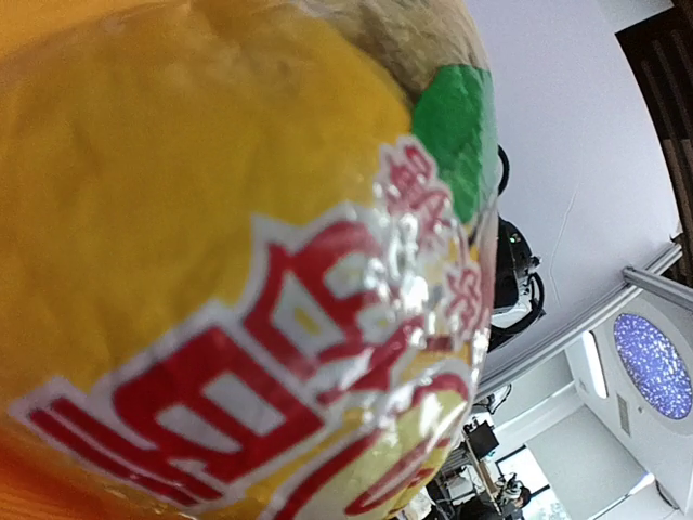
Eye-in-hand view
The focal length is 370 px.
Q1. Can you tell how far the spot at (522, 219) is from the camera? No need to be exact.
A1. 0.63 meters

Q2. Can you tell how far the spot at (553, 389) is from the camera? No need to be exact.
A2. 4.61 meters

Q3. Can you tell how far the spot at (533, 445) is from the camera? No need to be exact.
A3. 4.37 meters

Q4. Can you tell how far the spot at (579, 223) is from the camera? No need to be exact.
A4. 0.63 meters

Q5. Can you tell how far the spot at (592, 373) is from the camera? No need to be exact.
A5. 3.88 meters

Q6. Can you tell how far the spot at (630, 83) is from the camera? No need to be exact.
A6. 0.54 meters

